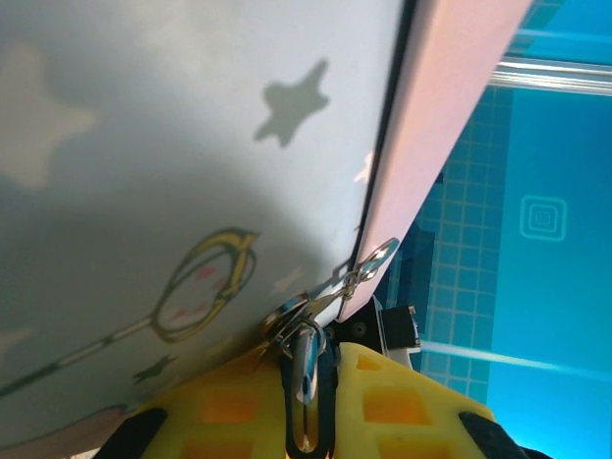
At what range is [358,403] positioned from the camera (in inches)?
2.55

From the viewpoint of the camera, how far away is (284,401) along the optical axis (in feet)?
0.221

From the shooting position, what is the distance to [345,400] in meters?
0.066

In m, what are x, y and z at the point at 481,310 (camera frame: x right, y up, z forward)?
(0.295, -0.135, 0.640)

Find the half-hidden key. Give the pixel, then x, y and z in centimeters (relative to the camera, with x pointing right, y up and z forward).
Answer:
(306, 378), at (0.0, -2.5, 6.4)

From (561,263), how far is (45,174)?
0.763 m

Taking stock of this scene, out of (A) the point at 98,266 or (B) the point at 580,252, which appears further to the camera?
(B) the point at 580,252

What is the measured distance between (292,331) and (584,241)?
737mm

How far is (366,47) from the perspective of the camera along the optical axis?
0.126 ft

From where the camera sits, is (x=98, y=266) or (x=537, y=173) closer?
(x=98, y=266)

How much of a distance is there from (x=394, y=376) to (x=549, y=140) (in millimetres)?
753

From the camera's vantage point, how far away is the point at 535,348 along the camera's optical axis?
62.3cm

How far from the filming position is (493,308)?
639 mm

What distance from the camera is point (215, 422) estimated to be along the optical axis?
2.38 inches

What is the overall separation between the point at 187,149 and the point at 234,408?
5.2 centimetres

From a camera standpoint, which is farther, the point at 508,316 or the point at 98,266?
the point at 508,316

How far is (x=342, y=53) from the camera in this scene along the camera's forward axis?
3.7 centimetres

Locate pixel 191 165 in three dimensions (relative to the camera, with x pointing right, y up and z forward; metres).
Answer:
(-0.010, 0.006, 0.034)
